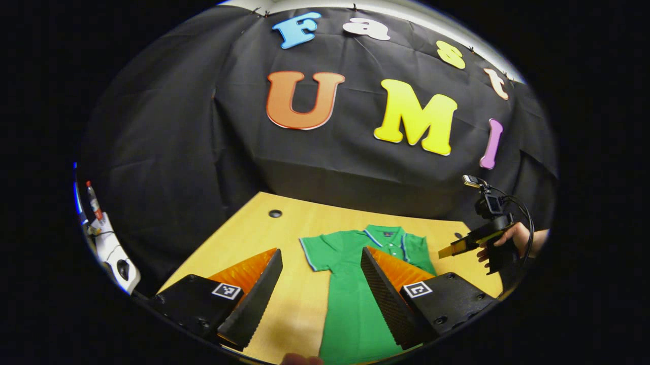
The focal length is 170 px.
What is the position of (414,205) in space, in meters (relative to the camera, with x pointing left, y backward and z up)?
(-0.404, -0.640, -0.105)

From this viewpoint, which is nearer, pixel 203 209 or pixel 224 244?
pixel 224 244

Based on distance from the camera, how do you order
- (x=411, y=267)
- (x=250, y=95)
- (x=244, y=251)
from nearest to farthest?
(x=411, y=267)
(x=244, y=251)
(x=250, y=95)

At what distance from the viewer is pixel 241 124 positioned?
1.832 ft

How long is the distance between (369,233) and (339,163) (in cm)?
31.1

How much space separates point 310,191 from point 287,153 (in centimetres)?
19.9

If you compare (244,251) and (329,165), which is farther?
(329,165)

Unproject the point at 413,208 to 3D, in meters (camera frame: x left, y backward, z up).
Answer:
(-0.403, -0.647, -0.119)

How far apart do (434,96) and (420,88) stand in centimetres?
7.0

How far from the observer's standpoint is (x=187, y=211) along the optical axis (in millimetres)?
502

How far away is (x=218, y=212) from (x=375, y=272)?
78.4 cm

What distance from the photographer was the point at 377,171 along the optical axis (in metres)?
0.597

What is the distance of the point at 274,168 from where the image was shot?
0.646 meters

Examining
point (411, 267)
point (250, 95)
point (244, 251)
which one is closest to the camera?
point (411, 267)

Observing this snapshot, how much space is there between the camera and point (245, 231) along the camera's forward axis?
1.501 feet

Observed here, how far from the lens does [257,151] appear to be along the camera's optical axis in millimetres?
624

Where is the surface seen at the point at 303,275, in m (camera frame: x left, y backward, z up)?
(0.050, -0.339, -0.253)

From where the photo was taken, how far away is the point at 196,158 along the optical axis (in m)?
0.502

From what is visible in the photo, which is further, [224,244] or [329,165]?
[329,165]

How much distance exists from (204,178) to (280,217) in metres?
0.390

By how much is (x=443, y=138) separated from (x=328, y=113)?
47.6 centimetres

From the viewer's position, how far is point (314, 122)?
1.882ft

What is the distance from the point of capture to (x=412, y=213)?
0.659 meters
